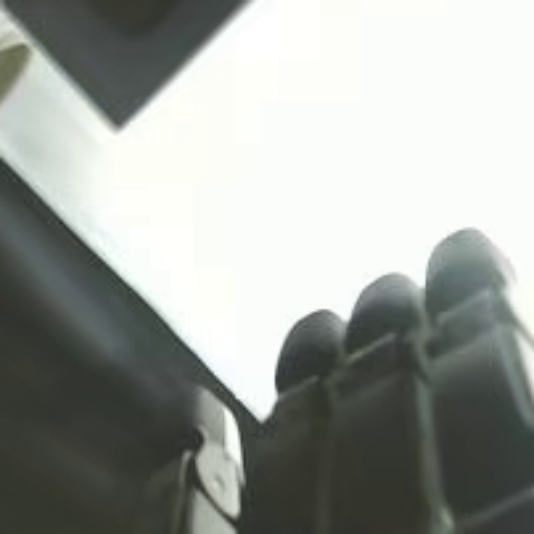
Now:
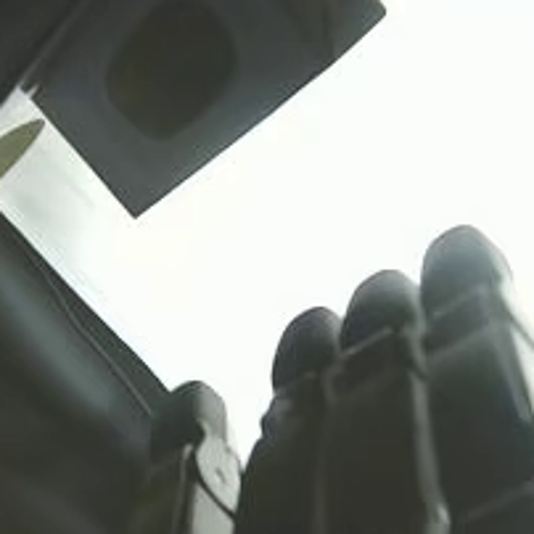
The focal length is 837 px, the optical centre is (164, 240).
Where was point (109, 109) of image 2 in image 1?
[81, 9]
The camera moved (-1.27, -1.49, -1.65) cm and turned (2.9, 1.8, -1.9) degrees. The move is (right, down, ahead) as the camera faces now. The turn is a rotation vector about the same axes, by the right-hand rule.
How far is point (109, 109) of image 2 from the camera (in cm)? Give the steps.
Match in image 1: (81, 9)
Lens distortion: small
Without the rotation = (81, 9) rotated by (-2.9, -1.8, 1.9) degrees = (63, 50)
Disparity in y = 50 - 109 = -59 px
Pixels from centre = 50 - 240 = -190 px
Depth = (focal length * move down - pixels from centre * move ahead) / disparity = (837 * (-1.49) - (-190) * (-1.65)) / (-59) = (-1247.13 - 313.5) / (-59) = -1560.63 / (-59) = 26.5 cm
